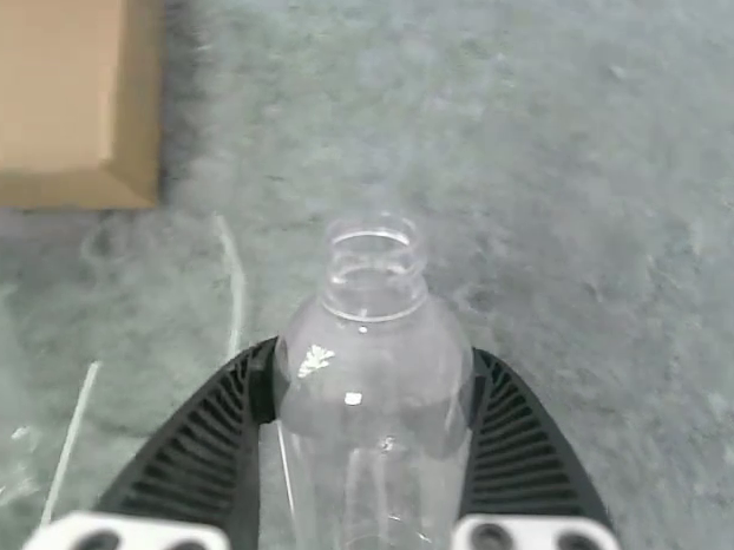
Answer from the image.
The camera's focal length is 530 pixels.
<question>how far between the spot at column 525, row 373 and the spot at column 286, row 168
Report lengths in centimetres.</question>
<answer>15.8 centimeters</answer>
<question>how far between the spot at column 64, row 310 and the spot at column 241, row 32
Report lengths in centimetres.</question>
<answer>17.7 centimeters</answer>
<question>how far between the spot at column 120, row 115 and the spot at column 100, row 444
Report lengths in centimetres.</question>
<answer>14.4 centimeters</answer>
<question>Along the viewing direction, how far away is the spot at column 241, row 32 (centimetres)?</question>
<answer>30.4 centimeters</answer>
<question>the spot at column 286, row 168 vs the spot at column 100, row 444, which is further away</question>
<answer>the spot at column 286, row 168</answer>
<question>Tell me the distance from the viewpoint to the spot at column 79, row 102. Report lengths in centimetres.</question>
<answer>21.9 centimeters</answer>
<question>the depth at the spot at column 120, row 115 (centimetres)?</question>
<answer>22.8 centimeters</answer>
